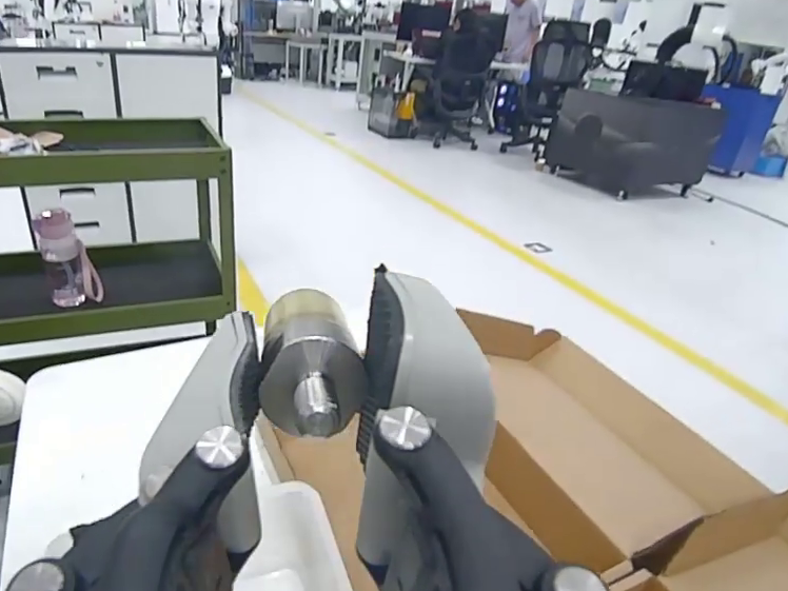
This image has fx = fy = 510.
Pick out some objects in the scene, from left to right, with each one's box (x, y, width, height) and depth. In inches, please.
1. white drawer cabinet: [24, 182, 110, 65]; 76.3 in
2. pink water bottle: [32, 208, 71, 100]; 43.7 in
3. black office chair: [419, 29, 82, 121]; 165.4 in
4. black office chair: [498, 23, 94, 137]; 151.9 in
5. black sofa: [544, 88, 182, 111]; 121.8 in

